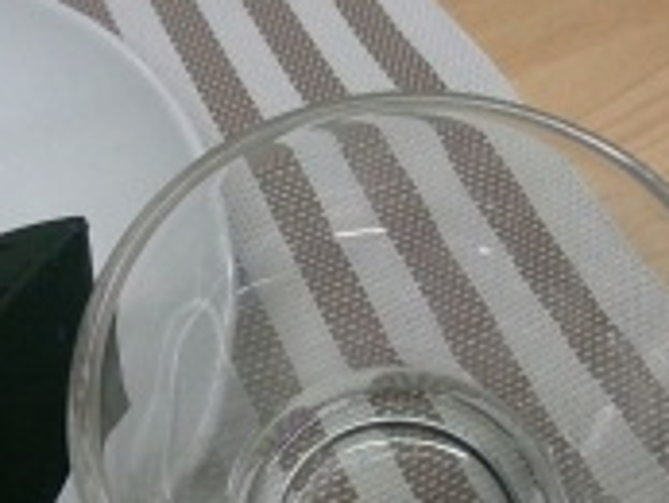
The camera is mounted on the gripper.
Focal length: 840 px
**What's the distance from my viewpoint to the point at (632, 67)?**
In camera coordinates, the point at (632, 67) has a depth of 22.4 centimeters.

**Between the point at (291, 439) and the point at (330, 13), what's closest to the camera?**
Between the point at (291, 439) and the point at (330, 13), the lens is nearest to the point at (291, 439).

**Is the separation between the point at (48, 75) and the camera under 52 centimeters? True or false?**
true

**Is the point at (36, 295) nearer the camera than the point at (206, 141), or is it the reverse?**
Of the point at (206, 141) and the point at (36, 295), the one nearer the lens is the point at (36, 295).

